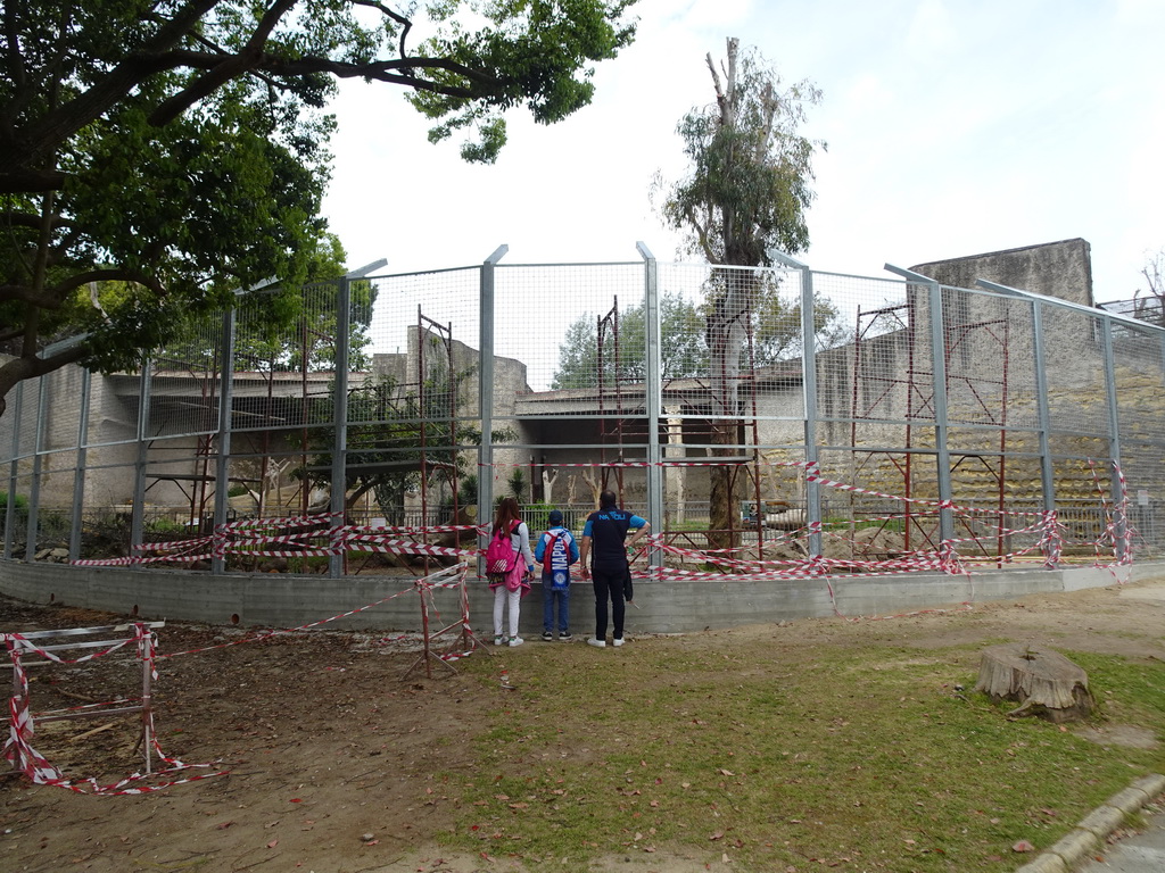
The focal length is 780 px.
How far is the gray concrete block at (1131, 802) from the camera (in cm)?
415.6
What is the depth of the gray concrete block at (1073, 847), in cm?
364.1
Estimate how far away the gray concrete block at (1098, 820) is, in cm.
390.2
